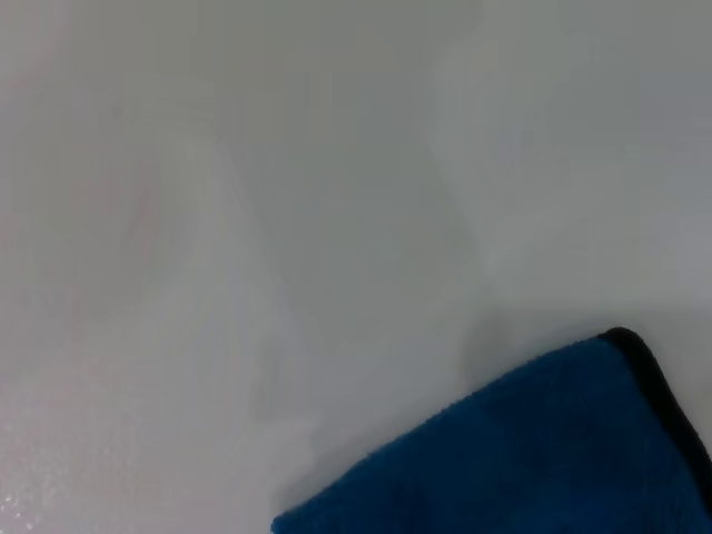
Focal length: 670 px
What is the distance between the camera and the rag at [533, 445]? roughly 21.9 centimetres
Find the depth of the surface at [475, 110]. roughly 22.2 centimetres
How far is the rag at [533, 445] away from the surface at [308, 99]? roughly 13.2 centimetres
